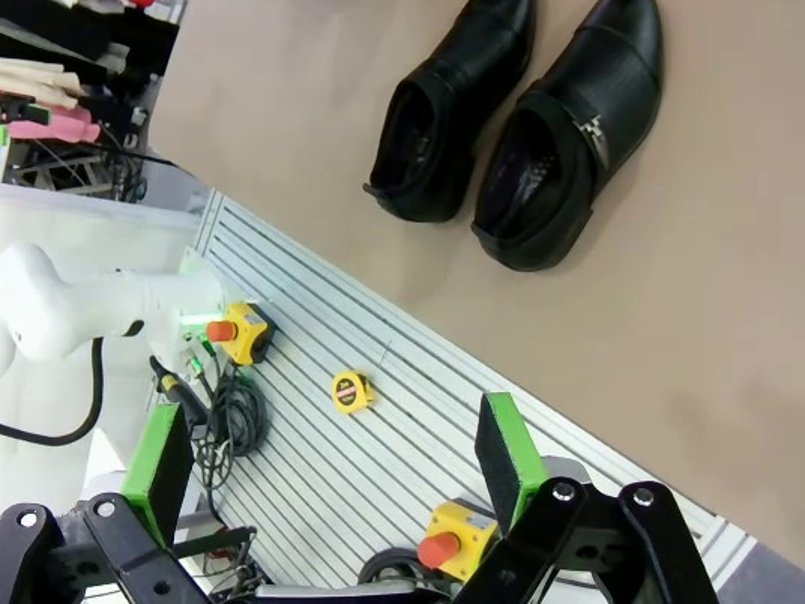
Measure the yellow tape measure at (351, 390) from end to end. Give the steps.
Real size ≈ 5.8 cm
Opposite edges: (344, 372), (359, 410)
Size in pixels = √((359 − 344)² + (410 − 372)²) = 41 px
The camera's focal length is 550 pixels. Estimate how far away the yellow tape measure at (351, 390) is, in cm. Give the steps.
Distance from the camera = focal length × real size ÷ size in pixels = 550 × 5.8 ÷ 41 = 77.8 cm
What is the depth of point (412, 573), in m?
0.637
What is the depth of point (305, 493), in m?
0.832
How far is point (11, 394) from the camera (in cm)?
183.8
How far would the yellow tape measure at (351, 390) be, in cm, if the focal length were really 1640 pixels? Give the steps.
Distance from the camera = focal length × real size ÷ size in pixels = 1640 × 5.8 ÷ 41 = 232.0 cm
